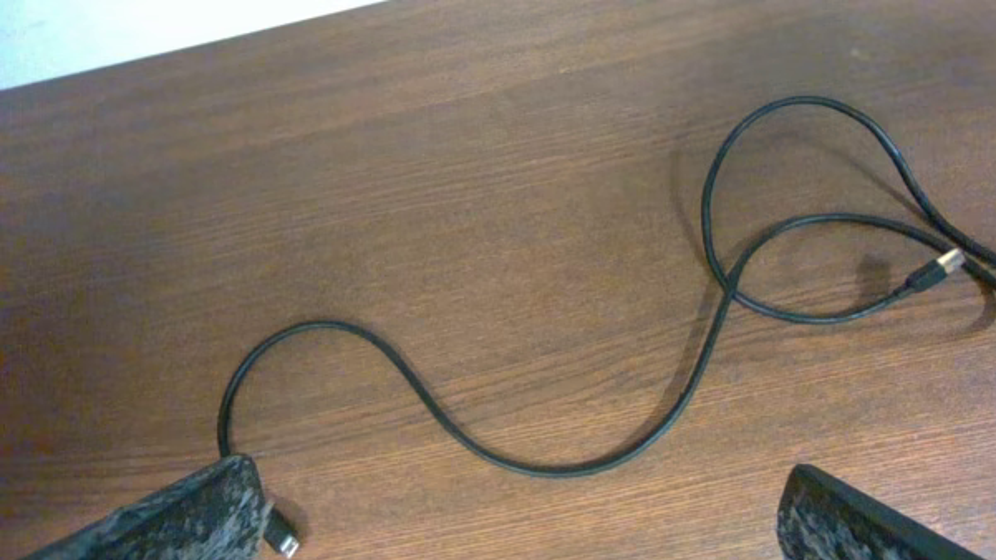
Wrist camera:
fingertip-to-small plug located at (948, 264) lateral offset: right: 26.2 centimeters
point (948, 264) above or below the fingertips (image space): above
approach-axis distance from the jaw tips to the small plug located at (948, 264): 24.0 centimeters
